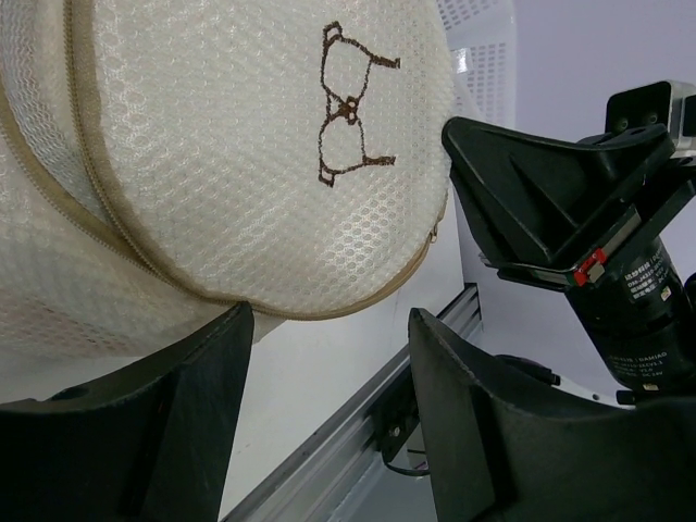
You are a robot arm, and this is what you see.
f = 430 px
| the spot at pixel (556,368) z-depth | 71.6 centimeters |
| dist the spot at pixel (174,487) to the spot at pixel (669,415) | 8.7 centimeters |
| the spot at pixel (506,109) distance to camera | 59.0 centimeters |
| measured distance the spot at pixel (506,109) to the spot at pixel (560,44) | 12.4 centimeters |
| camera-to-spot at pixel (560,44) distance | 59.5 centimeters |
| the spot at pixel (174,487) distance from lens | 8.6 centimeters |
